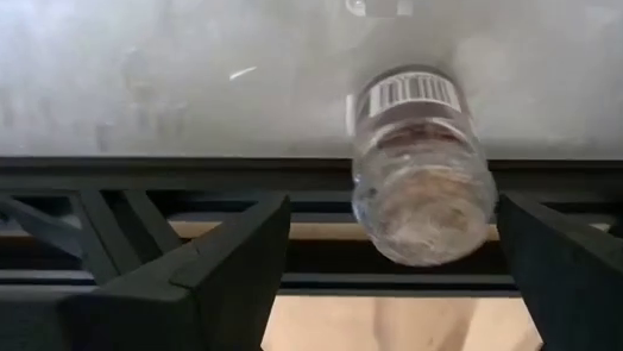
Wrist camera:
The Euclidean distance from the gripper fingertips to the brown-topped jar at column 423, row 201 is 1.2cm.
